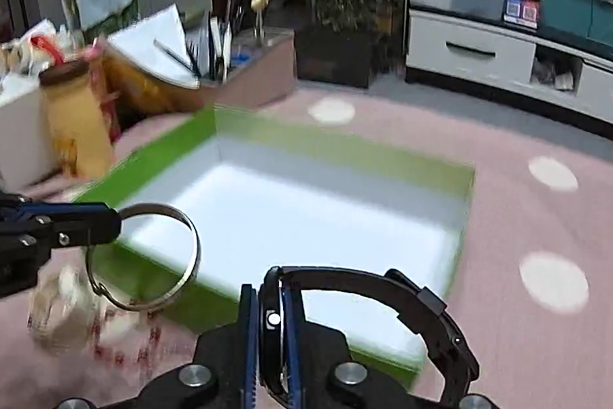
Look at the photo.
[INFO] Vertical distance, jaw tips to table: 14.1cm.
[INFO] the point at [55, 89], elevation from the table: 11.6cm.
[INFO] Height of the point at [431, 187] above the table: 4.1cm.
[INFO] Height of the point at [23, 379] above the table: 0.0cm.
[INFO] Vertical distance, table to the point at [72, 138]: 5.5cm.
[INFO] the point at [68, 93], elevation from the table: 10.7cm.
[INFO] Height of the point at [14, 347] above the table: 0.0cm.
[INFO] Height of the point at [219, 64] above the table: 7.4cm.
